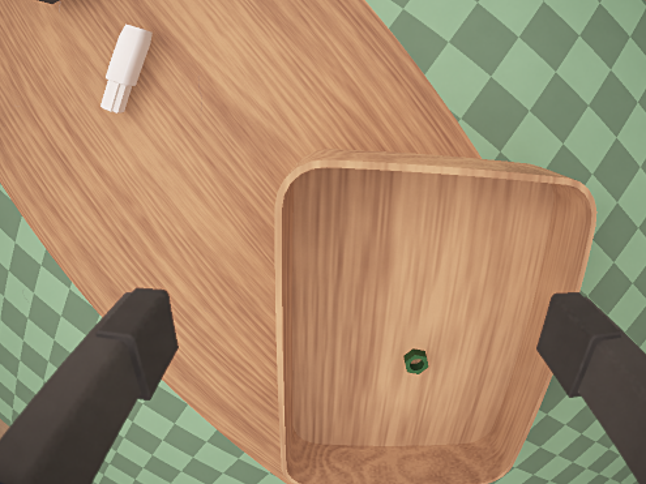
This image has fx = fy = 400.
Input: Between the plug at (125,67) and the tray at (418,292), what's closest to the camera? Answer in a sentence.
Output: Of the plug at (125,67) and the tray at (418,292), the one in front from the camera's view is the plug.
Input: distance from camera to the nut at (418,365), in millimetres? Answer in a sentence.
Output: From the viewpoint of this photo, the nut at (418,365) is 220 mm away.
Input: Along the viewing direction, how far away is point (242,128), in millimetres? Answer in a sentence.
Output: From where the picture was taken, point (242,128) is about 187 mm away.
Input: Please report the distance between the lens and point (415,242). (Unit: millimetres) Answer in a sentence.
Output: Seen from the camera, point (415,242) lies at a depth of 198 mm.
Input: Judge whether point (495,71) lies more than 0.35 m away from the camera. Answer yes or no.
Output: no
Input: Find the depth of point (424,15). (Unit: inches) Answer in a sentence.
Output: Point (424,15) sits 6.5 in from the camera.
